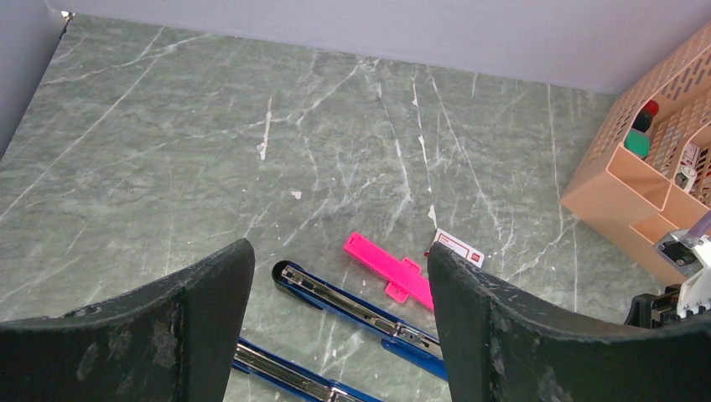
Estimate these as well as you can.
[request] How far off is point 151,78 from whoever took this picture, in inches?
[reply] 19.1 inches
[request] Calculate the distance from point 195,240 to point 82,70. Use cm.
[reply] 28.8 centimeters
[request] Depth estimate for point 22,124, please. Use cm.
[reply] 41.8 centimeters
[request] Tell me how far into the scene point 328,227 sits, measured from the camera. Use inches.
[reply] 17.3 inches
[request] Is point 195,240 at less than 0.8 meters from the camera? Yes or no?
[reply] yes
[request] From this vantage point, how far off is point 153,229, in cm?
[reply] 39.3 centimeters
